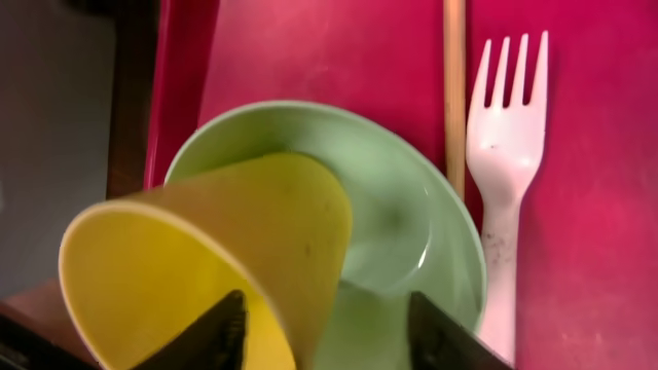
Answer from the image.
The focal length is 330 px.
### Sideways distance, fingertips to the pale green bowl at column 400, row 206 (mm)? Answer in JSON. Positive means right.
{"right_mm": 32}

### Determine if the wooden chopstick at column 453, row 83 is positioned left of the end effector. Answer in JSON.
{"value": false}

### Need the left-right offset of the white fork at column 505, row 122 wrt the fingertips. (in mm) Answer in JSON. Use signs: + is right.
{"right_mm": 64}

### What's the depth to the wooden chopstick at column 453, row 83 (mm)? Answer in JSON.
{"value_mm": 120}

